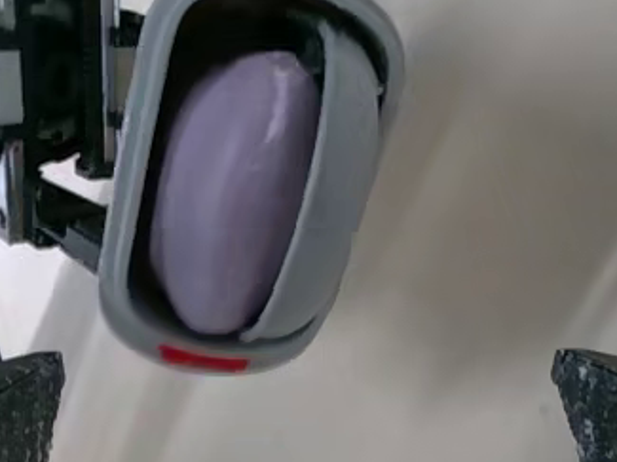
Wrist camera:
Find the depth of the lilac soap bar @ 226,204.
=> 11.8 cm
